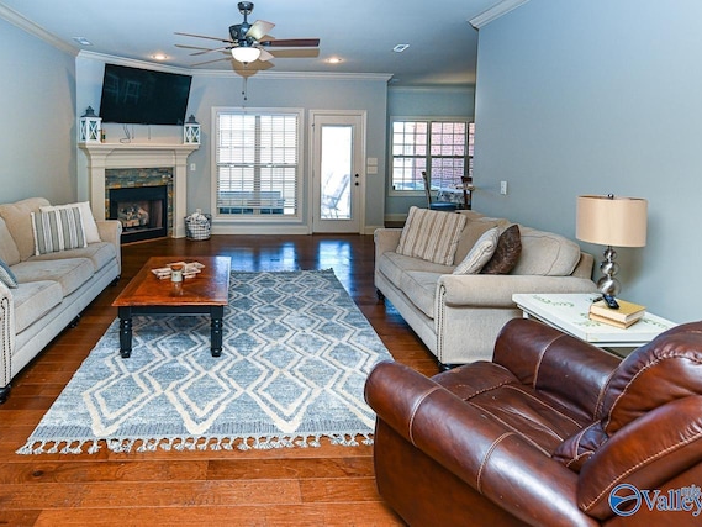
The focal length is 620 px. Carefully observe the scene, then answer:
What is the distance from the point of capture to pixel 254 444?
2.96 meters

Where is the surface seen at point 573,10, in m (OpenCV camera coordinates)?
(1.54, -1.76, 4.37)

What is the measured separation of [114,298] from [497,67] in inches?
164

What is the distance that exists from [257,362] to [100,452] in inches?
53.4

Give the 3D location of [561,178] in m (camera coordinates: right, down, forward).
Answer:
(1.53, -0.62, 4.55)

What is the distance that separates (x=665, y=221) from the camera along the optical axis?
3.39 m

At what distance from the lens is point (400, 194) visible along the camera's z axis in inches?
478

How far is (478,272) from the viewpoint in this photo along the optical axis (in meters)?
4.00

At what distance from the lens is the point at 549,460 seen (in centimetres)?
168

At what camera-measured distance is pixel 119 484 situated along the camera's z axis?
257 cm

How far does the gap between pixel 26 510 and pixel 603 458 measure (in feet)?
6.86

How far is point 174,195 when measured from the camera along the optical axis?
9896 millimetres

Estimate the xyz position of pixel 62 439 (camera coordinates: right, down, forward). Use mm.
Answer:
(-1378, 842, 2933)

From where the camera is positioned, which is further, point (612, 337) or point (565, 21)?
point (565, 21)

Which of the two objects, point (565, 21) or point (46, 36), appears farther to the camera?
point (46, 36)

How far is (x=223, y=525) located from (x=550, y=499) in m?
1.27

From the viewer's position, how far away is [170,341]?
4439mm

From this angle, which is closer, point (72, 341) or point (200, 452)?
point (200, 452)

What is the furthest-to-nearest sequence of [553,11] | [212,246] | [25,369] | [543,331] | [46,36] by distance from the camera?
[212,246]
[46,36]
[553,11]
[25,369]
[543,331]

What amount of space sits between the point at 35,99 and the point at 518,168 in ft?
17.3

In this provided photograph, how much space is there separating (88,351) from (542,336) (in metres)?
3.11

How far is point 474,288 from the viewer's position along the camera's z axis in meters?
3.76

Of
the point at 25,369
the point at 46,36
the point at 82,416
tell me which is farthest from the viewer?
the point at 46,36
